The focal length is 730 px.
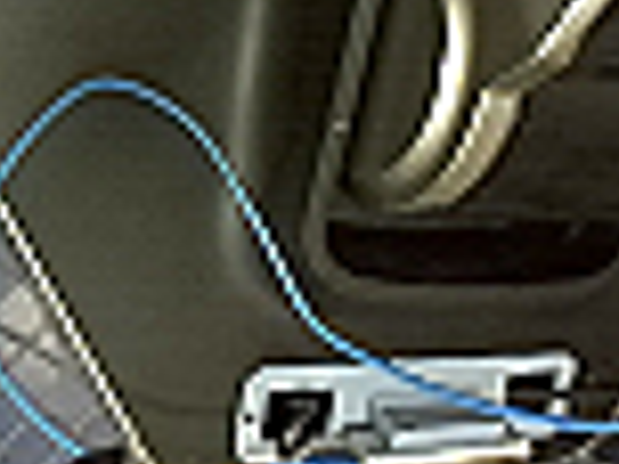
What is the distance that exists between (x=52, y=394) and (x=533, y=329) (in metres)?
0.473

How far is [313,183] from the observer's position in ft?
1.066

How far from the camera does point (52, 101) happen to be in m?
0.289

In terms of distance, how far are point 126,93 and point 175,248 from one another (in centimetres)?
7.5

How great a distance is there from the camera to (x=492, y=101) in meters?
0.274

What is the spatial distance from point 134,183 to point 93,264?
4.1 centimetres

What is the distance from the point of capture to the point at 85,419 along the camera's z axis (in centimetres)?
73.5

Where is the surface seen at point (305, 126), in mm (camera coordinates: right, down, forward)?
(-3, -47, 323)

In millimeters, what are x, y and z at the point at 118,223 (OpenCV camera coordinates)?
(-85, -4, 317)

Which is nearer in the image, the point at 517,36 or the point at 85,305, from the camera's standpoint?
the point at 517,36

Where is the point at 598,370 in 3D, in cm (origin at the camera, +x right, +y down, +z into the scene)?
(18.1, 8.7, 49.5)

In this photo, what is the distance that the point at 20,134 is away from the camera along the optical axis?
0.286m

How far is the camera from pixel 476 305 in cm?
39.6

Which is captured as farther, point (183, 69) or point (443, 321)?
point (443, 321)

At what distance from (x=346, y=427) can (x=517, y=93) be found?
211 mm

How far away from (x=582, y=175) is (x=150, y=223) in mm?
184

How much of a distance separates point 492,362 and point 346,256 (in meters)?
0.136

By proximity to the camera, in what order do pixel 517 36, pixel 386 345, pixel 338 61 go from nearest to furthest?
pixel 517 36
pixel 338 61
pixel 386 345

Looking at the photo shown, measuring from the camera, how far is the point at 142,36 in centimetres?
29.9

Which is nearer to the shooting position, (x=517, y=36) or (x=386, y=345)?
(x=517, y=36)

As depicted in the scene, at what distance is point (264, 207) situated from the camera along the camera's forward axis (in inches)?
13.42

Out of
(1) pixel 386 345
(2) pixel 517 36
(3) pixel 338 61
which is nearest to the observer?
(2) pixel 517 36

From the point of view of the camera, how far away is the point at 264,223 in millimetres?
343
